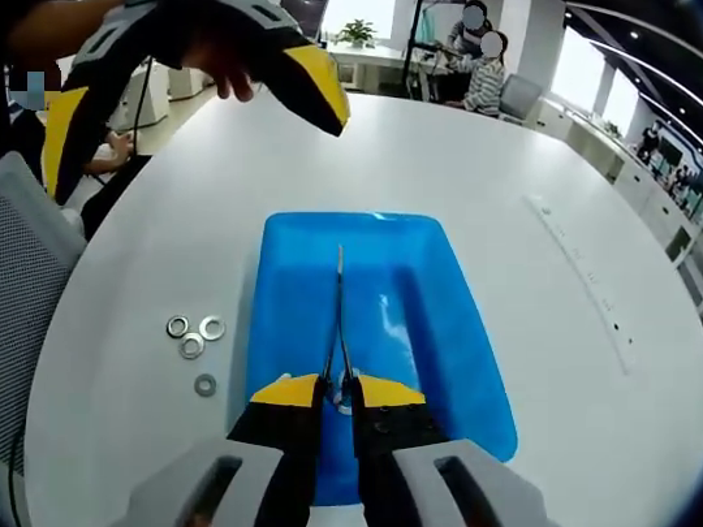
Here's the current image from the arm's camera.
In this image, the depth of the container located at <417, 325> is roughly 19 centimetres.
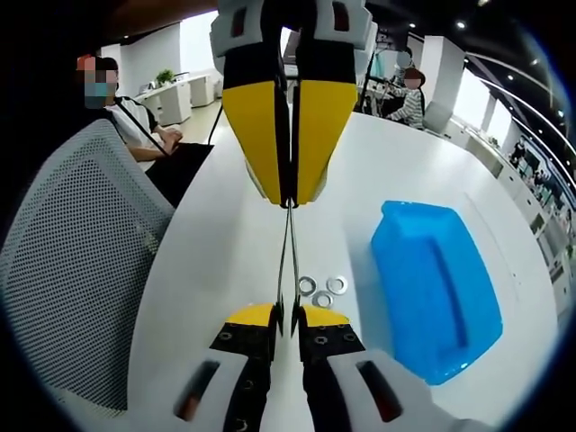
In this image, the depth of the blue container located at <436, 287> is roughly 16 centimetres.
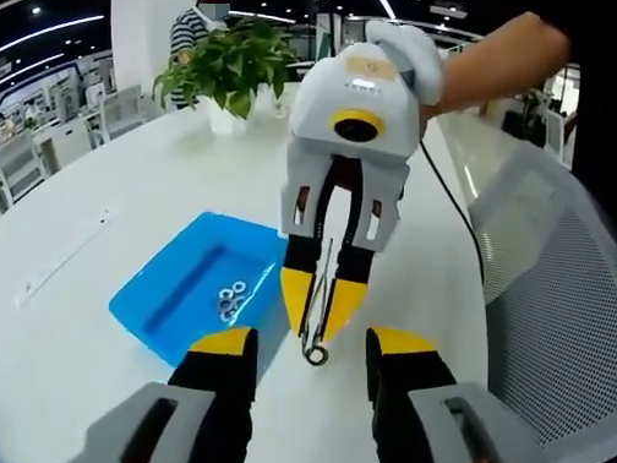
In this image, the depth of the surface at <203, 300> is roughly 25 centimetres.
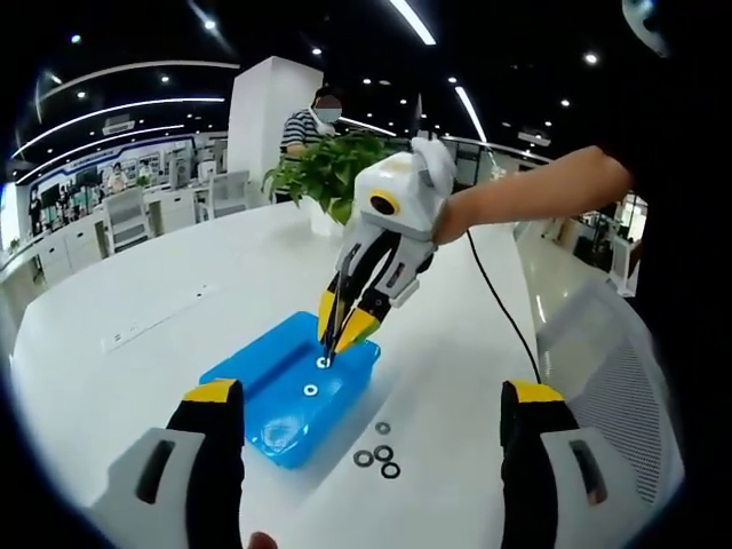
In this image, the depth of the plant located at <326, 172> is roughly 60 centimetres.
